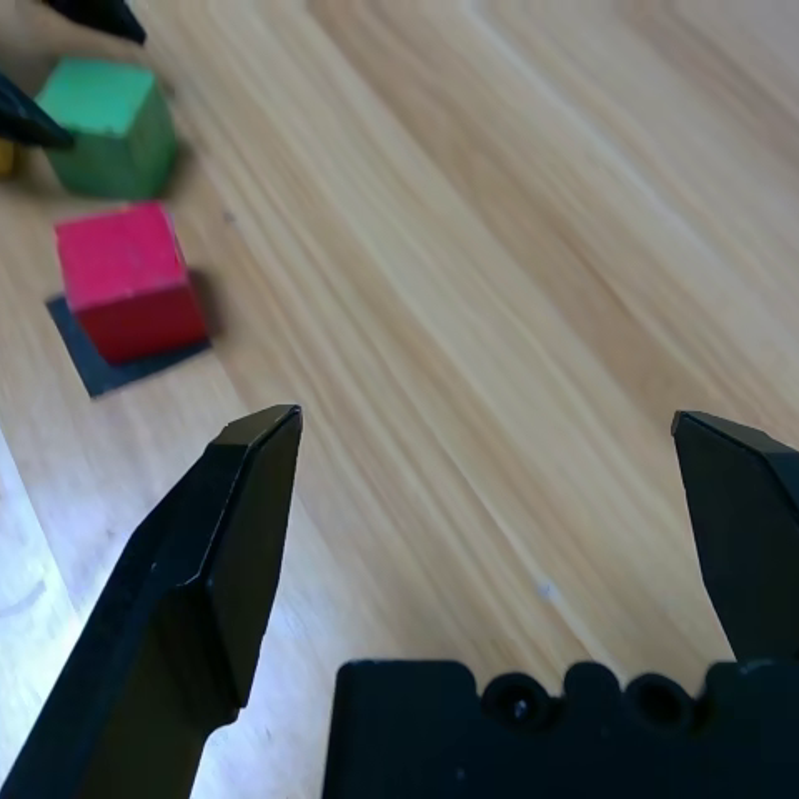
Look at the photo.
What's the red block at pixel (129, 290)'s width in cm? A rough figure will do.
4 centimeters.

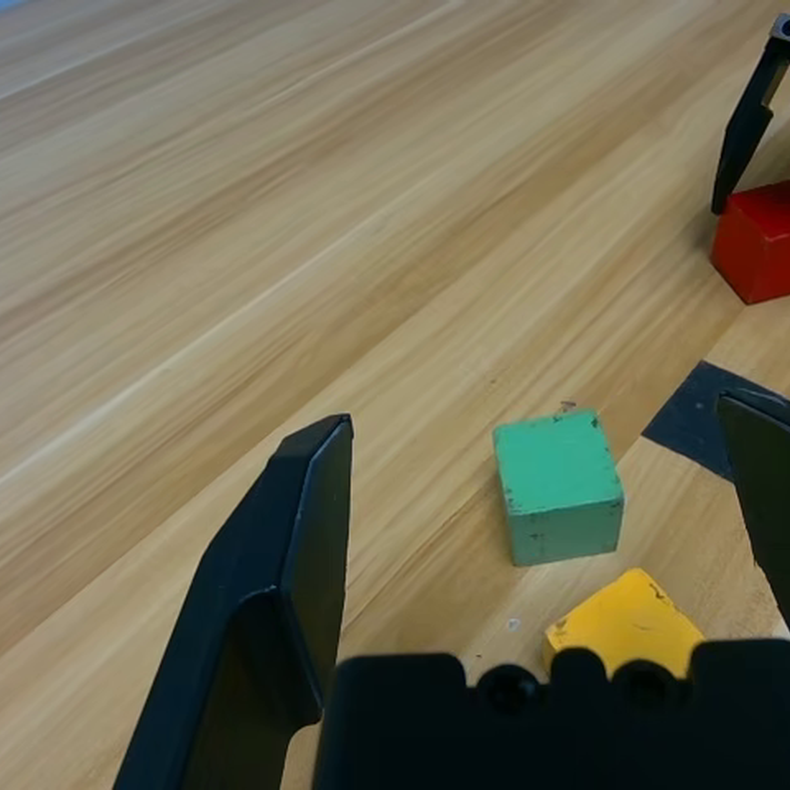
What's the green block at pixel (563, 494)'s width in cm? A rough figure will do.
4 centimeters.

